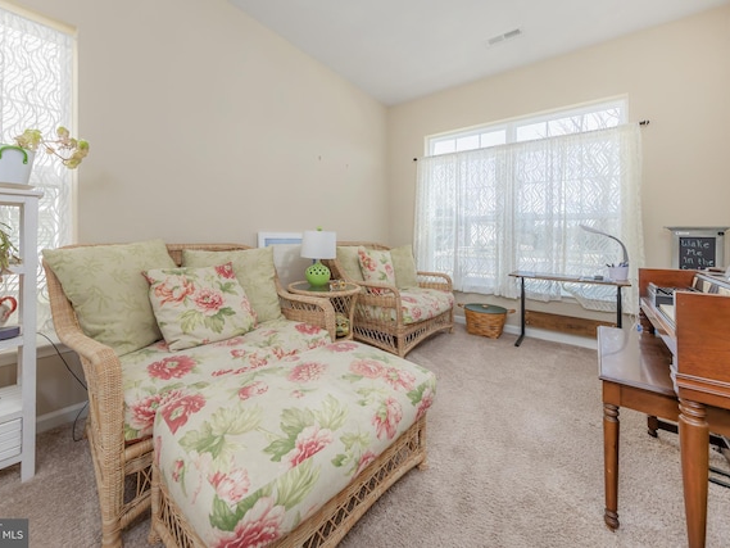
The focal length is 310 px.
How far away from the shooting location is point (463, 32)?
8.56 feet

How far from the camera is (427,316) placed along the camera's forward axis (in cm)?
269

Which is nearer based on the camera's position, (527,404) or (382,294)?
(527,404)

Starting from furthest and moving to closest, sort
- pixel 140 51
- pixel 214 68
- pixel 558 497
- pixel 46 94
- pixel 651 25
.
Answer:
pixel 651 25
pixel 214 68
pixel 140 51
pixel 46 94
pixel 558 497

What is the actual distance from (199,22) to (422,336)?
9.32 feet

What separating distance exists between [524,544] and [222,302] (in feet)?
5.03

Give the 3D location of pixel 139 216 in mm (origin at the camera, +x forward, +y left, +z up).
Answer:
(1812, 1355, 344)

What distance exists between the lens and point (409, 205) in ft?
12.9

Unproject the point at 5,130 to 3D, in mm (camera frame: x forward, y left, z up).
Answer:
(1403, 1703, 679)

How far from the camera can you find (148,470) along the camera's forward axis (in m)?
1.07

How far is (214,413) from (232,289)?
92cm

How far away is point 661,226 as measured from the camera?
2676 mm

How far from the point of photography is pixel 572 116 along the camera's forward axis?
9.87 feet

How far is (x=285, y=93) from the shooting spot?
2.66 metres

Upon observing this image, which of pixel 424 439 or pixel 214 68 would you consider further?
pixel 214 68

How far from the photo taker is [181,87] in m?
1.98

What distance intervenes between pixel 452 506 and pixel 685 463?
0.69 m

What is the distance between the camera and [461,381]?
2.19m

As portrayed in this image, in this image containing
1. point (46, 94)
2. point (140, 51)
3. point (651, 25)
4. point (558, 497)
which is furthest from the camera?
point (651, 25)

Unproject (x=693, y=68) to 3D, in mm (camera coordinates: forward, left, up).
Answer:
(2511, -2474, 1552)

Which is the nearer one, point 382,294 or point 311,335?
point 311,335

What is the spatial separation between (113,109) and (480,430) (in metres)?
2.63

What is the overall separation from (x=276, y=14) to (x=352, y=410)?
2.83 metres
